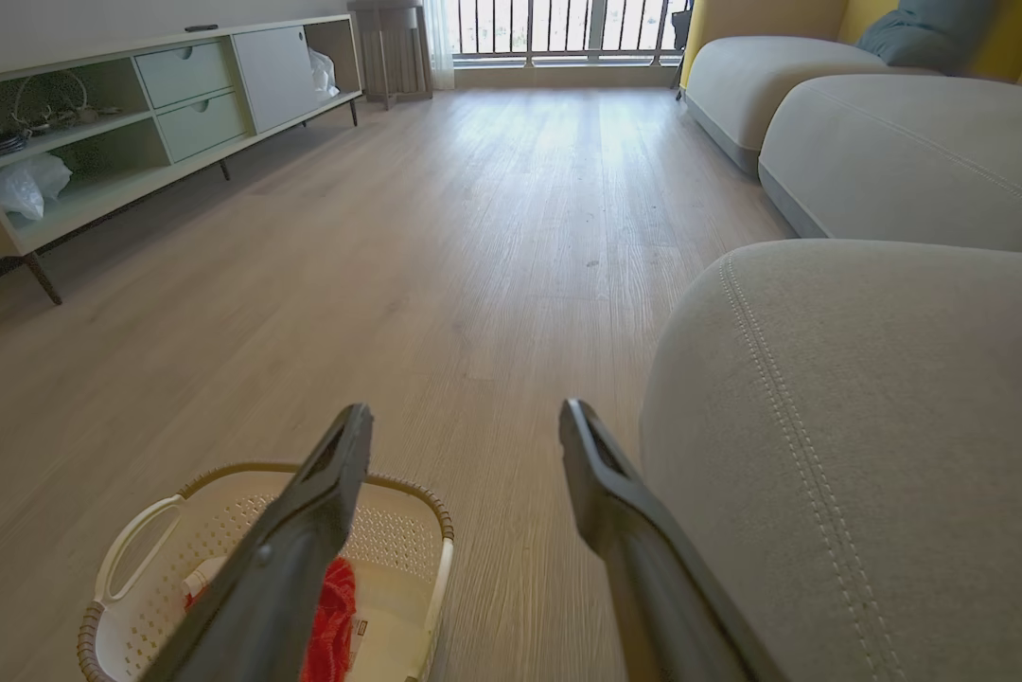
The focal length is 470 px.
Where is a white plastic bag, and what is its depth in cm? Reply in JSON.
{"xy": [30, 181], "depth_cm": 106.1}
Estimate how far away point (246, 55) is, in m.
1.561
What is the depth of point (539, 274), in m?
1.110
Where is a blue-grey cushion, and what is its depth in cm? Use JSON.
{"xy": [926, 36], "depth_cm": 120.9}
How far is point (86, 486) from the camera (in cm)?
68.8
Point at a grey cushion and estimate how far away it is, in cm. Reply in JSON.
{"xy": [854, 405], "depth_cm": 25.4}
